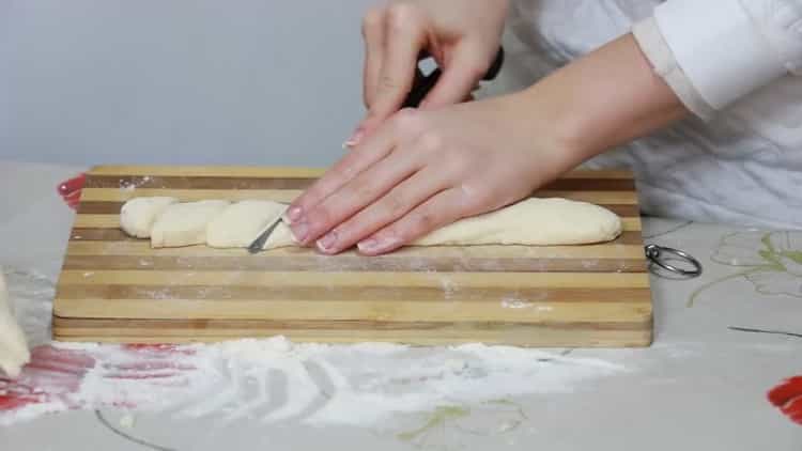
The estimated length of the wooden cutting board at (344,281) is thirty-three centimetres.
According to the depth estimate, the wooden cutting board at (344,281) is ninety-eight centimetres from the camera.
